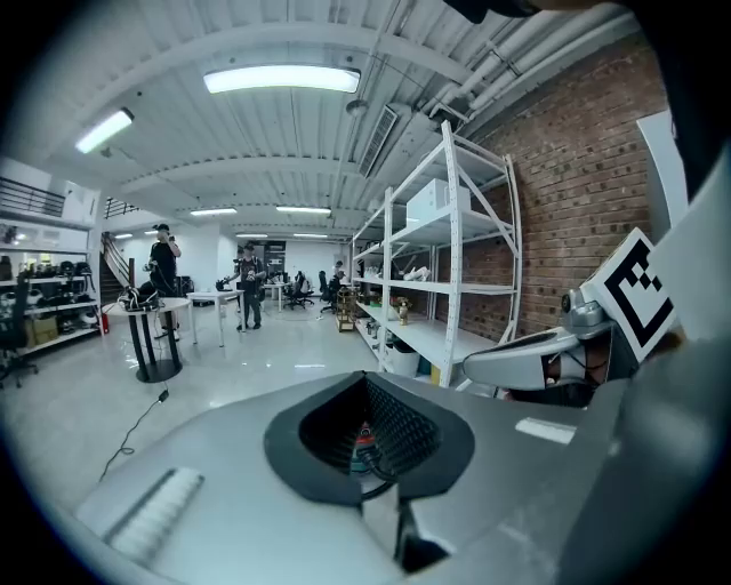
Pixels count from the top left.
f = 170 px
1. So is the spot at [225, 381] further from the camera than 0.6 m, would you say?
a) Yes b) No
a
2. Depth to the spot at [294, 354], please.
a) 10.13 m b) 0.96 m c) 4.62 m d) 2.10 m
d
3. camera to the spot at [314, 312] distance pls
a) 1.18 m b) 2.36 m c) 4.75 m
c
